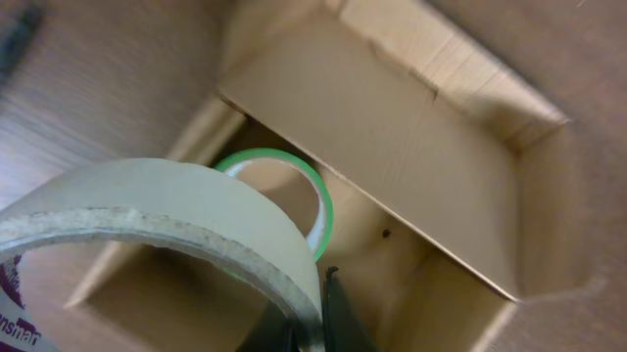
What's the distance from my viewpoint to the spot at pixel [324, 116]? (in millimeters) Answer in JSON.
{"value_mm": 181}

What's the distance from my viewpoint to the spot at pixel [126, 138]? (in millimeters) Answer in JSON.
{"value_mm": 251}

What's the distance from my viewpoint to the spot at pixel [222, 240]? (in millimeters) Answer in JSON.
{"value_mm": 64}

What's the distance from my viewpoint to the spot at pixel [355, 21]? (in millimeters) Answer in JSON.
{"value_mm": 231}

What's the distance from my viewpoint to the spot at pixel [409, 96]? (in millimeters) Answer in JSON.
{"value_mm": 227}

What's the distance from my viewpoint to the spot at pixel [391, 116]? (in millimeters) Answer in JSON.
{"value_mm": 206}

